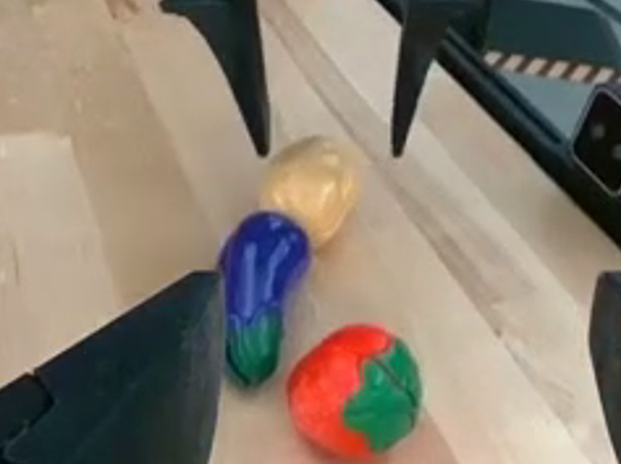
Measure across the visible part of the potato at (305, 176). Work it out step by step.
Physical span: about 4.0 cm
Endpoints: (278, 156), (352, 211)
Span in pixels = sqrt((352 - 278)^2 + (211 - 156)^2) = 92 px
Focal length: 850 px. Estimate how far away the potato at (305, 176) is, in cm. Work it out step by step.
Distance = focal length * physical span / span in pixels = 850 * 4.0 / 92 = 37.0 cm
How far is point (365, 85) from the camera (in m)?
0.51
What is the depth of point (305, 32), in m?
0.55
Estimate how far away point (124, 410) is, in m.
0.07
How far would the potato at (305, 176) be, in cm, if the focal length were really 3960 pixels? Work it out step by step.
Distance = focal length * physical span / span in pixels = 3960 * 4.0 / 92 = 172.2 cm
